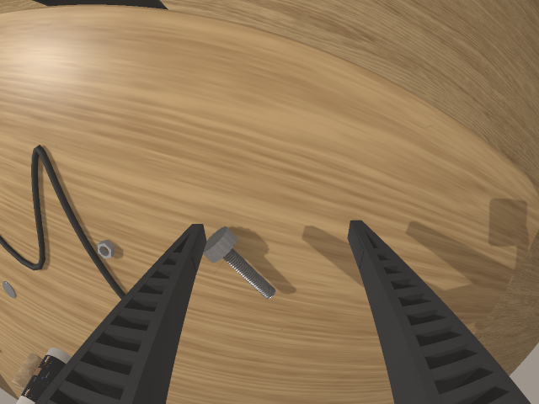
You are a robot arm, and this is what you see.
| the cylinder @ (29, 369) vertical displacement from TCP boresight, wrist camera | down: 24.8 centimeters |
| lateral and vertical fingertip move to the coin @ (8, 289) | left: 32.3 centimeters; down: 11.8 centimeters |
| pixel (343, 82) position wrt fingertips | right: 4.2 centimeters; up: 6.3 centimeters; forward: 6.8 centimeters |
